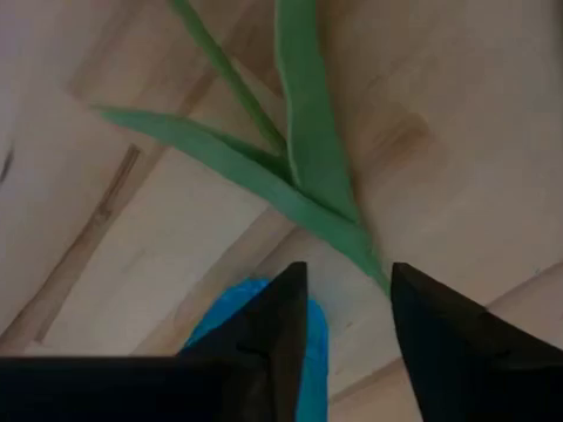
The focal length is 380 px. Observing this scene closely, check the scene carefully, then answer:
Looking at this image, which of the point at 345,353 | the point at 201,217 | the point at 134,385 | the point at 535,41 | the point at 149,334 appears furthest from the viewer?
the point at 149,334

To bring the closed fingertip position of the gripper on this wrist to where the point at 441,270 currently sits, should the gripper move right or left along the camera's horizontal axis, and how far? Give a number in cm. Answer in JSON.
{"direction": "right", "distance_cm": 4.4}

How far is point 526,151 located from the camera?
0.118m

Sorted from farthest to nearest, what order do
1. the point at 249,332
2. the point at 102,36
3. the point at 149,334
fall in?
the point at 149,334 > the point at 102,36 > the point at 249,332

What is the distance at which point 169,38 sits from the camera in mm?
129

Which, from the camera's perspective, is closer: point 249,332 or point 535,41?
point 249,332

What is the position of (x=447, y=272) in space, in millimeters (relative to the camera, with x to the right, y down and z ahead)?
(67, 25, 147)

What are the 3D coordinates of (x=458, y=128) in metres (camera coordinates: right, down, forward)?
(0.058, -0.027, 0.119)

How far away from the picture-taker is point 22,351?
24.6 cm

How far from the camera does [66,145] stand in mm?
161

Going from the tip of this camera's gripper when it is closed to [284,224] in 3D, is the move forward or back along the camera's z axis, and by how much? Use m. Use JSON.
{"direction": "forward", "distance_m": 0.046}

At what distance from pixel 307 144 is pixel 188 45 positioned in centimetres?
5.1

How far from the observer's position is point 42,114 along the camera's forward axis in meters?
0.156

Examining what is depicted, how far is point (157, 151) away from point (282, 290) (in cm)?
9.3

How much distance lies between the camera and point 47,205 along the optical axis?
180mm

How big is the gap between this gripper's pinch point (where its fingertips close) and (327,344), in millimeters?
79

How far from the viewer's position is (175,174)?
0.509 ft

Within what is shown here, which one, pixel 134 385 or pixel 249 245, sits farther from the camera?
pixel 249 245

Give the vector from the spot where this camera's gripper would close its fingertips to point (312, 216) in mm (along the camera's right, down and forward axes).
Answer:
(-8, -18, 39)

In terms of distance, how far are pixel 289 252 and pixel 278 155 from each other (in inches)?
1.75

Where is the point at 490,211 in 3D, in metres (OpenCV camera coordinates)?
(0.076, 0.000, 0.130)

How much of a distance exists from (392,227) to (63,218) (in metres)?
0.146

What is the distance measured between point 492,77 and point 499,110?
0.035 ft

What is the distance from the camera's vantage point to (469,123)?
118 mm

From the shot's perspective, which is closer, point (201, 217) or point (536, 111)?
point (536, 111)

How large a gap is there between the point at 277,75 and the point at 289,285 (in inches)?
2.81

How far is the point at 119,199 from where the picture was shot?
0.554ft
